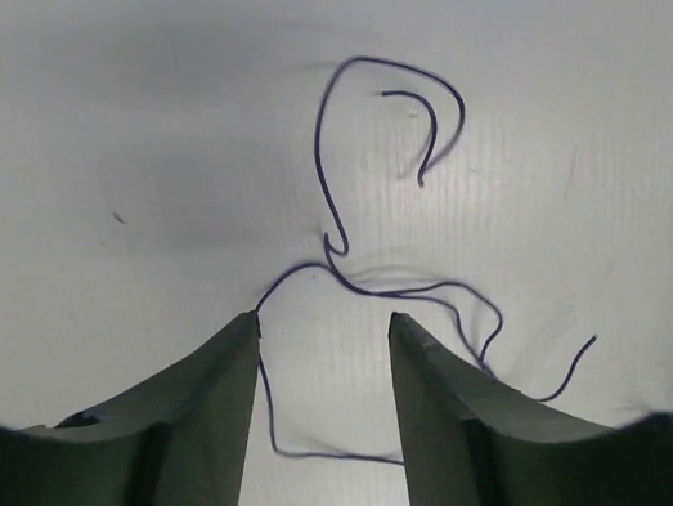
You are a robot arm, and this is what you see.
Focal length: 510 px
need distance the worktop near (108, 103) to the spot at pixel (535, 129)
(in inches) Around 7.1 in
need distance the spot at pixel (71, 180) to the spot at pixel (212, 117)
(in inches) Around 2.6 in
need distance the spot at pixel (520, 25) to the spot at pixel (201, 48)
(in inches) Around 5.2 in
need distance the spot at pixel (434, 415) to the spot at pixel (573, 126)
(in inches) Around 7.0 in
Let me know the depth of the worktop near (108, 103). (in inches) Around 8.1 in
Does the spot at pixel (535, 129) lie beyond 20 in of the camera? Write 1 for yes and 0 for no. 0
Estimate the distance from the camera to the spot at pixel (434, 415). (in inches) Around 3.6 in
